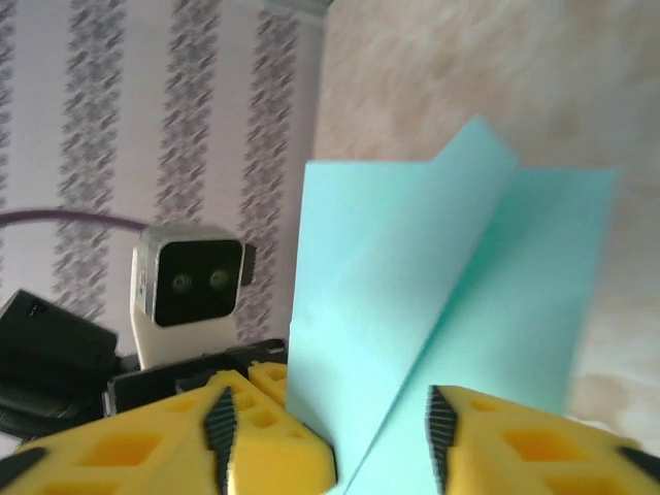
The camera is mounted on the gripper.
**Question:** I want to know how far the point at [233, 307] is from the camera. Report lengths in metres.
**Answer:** Approx. 0.205 metres.

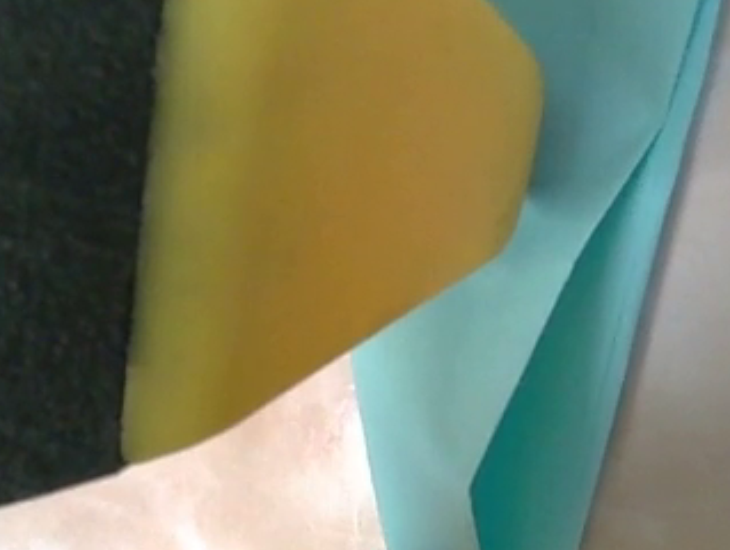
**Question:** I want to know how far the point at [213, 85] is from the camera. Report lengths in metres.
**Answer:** Approx. 0.044 metres.

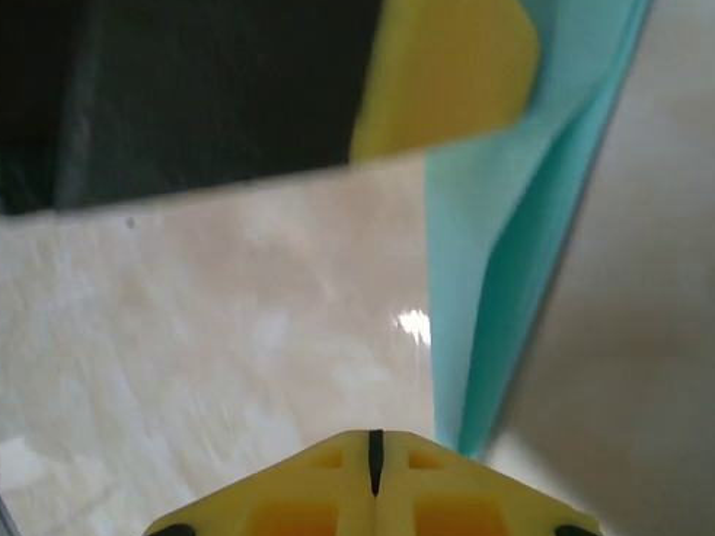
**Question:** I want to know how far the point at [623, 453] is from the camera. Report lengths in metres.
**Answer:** Approx. 0.093 metres.

